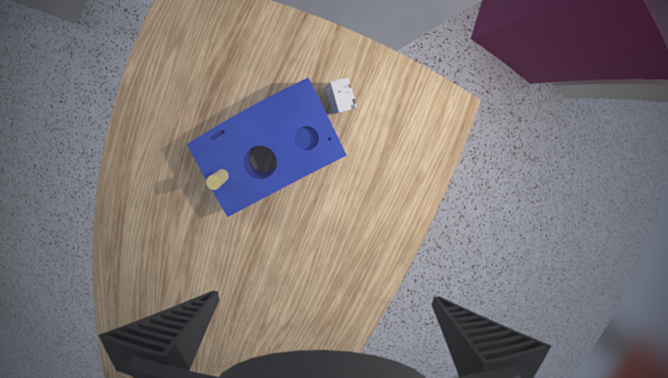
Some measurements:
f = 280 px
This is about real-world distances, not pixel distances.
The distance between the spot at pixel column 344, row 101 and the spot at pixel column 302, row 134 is 7.0 centimetres.
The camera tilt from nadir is 15 degrees.
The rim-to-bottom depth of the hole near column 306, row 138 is 1.1 centimetres.
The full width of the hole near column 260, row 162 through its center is 4.4 centimetres.
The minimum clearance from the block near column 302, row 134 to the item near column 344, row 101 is 1.4 centimetres.
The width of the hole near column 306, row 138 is 3.1 centimetres.
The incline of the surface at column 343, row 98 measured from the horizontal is 0 degrees.
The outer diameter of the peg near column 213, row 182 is 1.7 centimetres.
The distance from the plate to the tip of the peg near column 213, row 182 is 4.3 centimetres.
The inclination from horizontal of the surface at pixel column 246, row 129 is 0 degrees.
